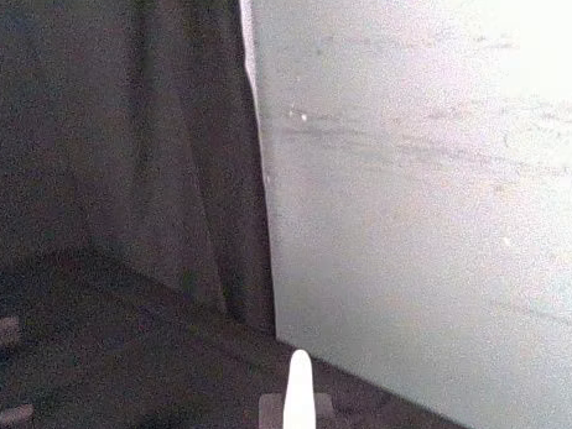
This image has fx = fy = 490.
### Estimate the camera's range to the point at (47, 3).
67.1 centimetres

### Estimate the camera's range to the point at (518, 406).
68.6 centimetres

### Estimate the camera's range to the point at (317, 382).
44.7 centimetres

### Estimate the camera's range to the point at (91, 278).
68.5 centimetres

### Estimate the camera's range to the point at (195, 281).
89.7 centimetres

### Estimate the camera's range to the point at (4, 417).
28.1 centimetres

